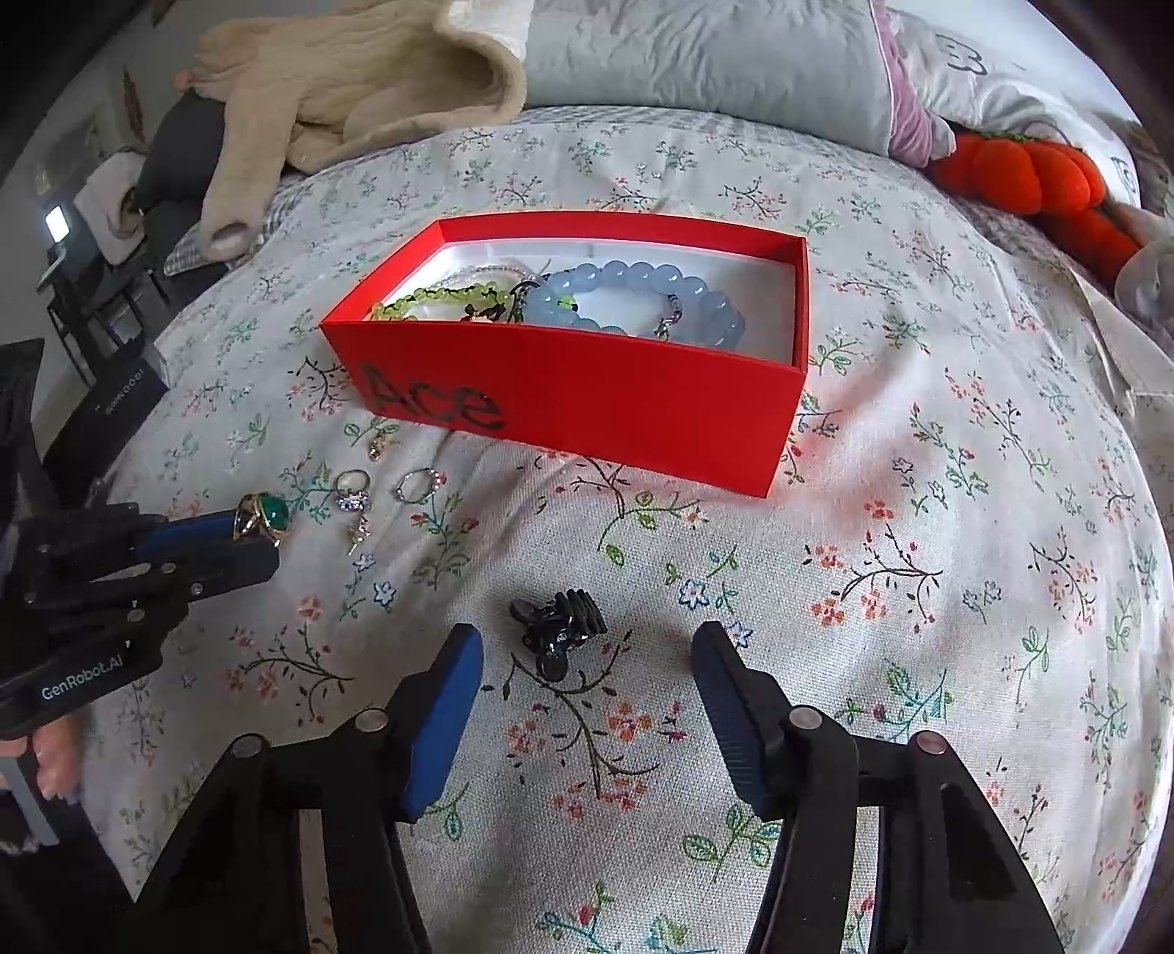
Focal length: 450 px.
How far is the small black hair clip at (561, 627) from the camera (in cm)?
12.1
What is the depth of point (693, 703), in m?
0.115
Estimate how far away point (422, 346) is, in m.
0.140
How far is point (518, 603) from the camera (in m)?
0.132
